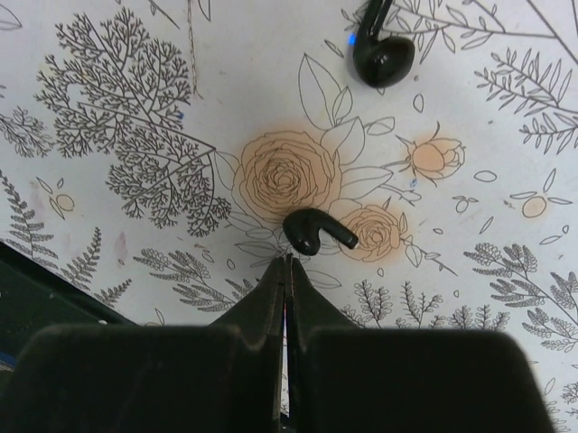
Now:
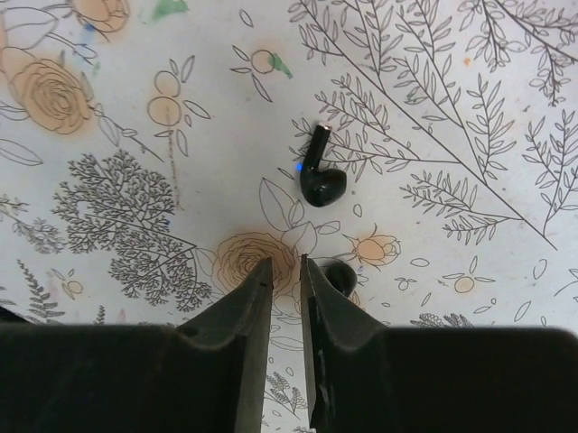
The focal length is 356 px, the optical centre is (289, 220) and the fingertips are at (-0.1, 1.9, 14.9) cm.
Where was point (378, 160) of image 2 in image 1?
[453, 31]
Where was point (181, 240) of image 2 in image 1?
[196, 140]
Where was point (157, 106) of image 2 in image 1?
out of view
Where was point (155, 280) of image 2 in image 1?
[163, 195]
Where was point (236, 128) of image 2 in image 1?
out of view
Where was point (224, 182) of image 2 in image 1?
[255, 60]
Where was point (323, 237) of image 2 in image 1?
[373, 139]
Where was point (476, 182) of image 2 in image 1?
[571, 66]
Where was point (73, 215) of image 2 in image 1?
[63, 103]
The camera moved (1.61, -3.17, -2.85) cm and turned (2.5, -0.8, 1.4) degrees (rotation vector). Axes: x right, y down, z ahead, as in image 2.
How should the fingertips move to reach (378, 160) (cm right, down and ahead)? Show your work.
In image 1: (453, 31)
Lens distortion: small
With the camera's turn undone = (453, 31) rotated by (-2.5, 0.8, -1.4) degrees = (451, 45)
Disparity in y = 45 - 160 = -115 px
Pixels from centre = 45 - 220 = -175 px
Depth = (focal length * move down - pixels from centre * move ahead) / disparity = (356 * (-3.17) - (-175) * (-2.85)) / (-115) = (-1128.52 - 498.75) / (-115) = -1627.27 / (-115) = 14.2 cm
Right of the camera = (x - centre x) * depth / focal length = (378 - 289) * 14.2 / 356 = 3.5 cm
Down from the camera = (y - centre y) * depth / focal length = (160 - 220) * 14.2 / 356 = -2.4 cm
From the fingertips = (right, down, depth) - fingertips = (3.5, -2.4, 14.2) - (-0.1, 1.9, 14.9) = (3.6, -4.3, -0.7) cm
Between the fingers? no
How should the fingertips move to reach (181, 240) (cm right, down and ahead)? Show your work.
In image 1: (196, 140)
Lens distortion: small
With the camera's turn undone = (196, 140) rotated by (-2.5, 0.8, -1.4) degrees = (200, 159)
Disparity in y = 159 - 240 = -81 px
Pixels from centre = 159 - 220 = -61 px
Depth = (focal length * move down - pixels from centre * move ahead) / disparity = (356 * (-3.17) - (-61) * (-2.85)) / (-81) = (-1128.52 - 173.85) / (-81) = -1302.37 / (-81) = 16.1 cm
Right of the camera = (x - centre x) * depth / focal length = (181 - 289) * 16.1 / 356 = -4.9 cm
Down from the camera = (y - centre y) * depth / focal length = (240 - 220) * 16.1 / 356 = 0.9 cm
From the fingertips = (right, down, depth) - fingertips = (-4.9, 0.9, 16.1) - (-0.1, 1.9, 14.9) = (-4.8, -1.0, 1.2) cm
Between the fingers? maybe
